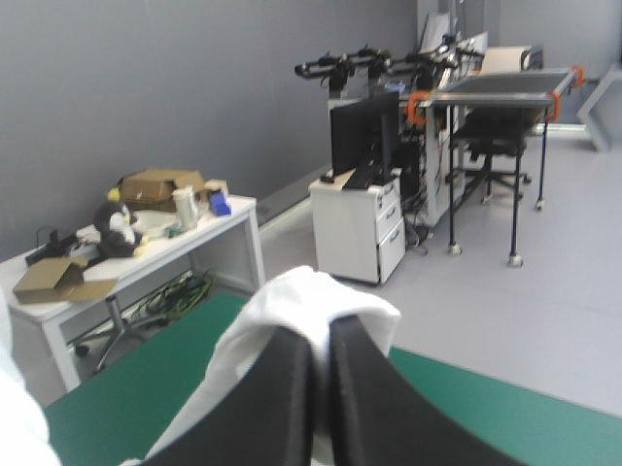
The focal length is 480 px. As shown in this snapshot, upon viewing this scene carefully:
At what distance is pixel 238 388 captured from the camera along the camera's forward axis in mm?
81

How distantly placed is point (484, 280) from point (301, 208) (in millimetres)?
1542

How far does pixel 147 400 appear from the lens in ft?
2.965

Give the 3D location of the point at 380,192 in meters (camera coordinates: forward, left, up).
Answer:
(2.460, -0.361, 0.092)

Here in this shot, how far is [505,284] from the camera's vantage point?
252.0cm

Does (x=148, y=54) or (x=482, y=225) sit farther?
(x=482, y=225)

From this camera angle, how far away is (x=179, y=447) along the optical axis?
6.3cm

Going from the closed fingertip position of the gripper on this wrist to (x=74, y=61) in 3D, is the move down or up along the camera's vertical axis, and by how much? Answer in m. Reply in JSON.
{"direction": "up", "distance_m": 0.673}

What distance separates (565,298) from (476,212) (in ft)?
3.869

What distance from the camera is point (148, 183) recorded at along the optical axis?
2142 millimetres

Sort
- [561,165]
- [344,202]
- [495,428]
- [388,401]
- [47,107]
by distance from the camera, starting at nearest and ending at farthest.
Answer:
[388,401] < [495,428] < [47,107] < [344,202] < [561,165]

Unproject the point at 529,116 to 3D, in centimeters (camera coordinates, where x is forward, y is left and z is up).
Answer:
(278.5, -126.1, 54.5)

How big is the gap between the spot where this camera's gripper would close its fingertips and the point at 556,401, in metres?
0.874

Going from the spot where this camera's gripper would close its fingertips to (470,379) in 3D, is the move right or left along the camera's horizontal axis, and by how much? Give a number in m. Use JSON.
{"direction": "right", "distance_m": 0.294}

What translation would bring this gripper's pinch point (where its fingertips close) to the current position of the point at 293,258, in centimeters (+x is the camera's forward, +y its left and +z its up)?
(283.9, 10.1, -26.6)

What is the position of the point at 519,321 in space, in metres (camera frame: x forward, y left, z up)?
(2.222, -0.961, -0.512)

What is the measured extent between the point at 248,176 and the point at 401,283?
47.02 inches

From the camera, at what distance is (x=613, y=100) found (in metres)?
4.353

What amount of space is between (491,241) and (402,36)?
244.6 centimetres

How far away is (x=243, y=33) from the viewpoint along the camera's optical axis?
286.4 centimetres

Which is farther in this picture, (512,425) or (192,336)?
(192,336)

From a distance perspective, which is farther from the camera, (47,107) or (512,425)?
(47,107)

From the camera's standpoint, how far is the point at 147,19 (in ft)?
7.666

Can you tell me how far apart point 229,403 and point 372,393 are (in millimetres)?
23

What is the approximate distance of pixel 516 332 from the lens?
2149 mm

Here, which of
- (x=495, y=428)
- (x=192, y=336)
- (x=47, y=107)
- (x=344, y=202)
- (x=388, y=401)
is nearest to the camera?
(x=388, y=401)

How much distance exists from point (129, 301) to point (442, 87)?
2.116 meters
